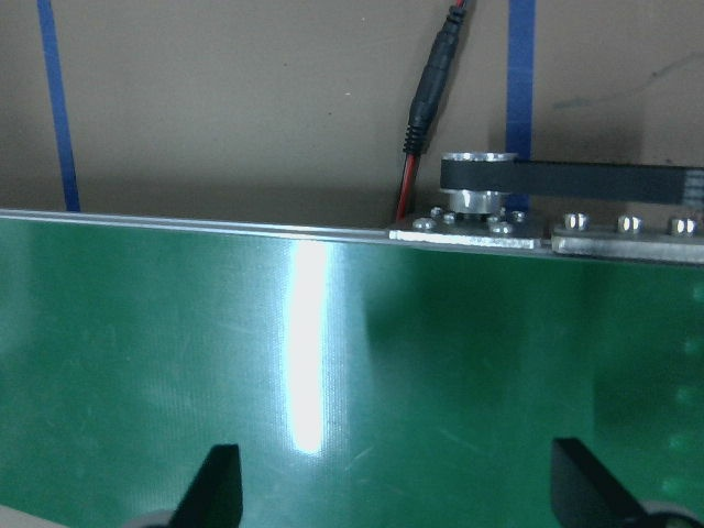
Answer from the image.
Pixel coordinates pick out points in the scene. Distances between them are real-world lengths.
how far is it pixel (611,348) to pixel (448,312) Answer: 1.9 inches
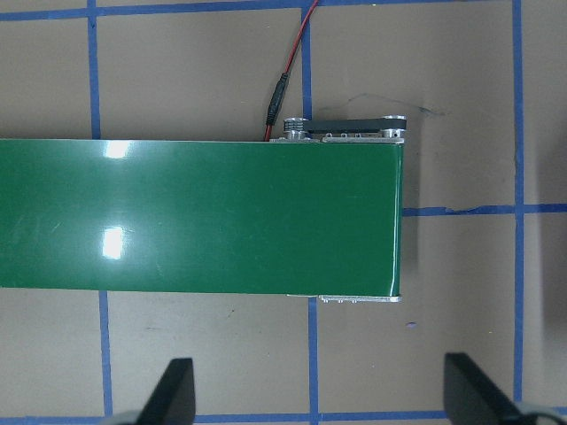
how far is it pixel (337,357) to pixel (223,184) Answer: 9.7 inches
